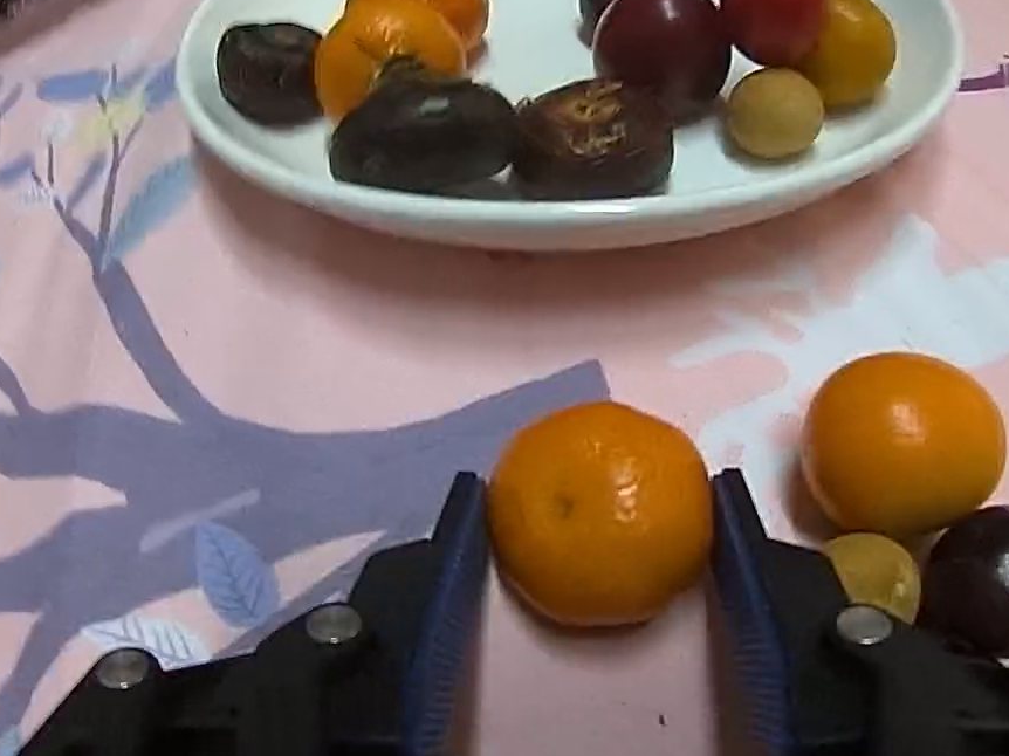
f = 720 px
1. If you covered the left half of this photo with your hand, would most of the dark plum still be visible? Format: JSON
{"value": "yes"}
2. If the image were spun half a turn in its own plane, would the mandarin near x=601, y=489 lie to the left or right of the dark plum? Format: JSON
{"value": "right"}
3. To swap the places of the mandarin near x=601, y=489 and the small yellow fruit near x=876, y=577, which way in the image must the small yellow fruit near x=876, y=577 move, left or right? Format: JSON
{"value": "left"}
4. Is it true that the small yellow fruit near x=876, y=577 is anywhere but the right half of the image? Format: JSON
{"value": "no"}
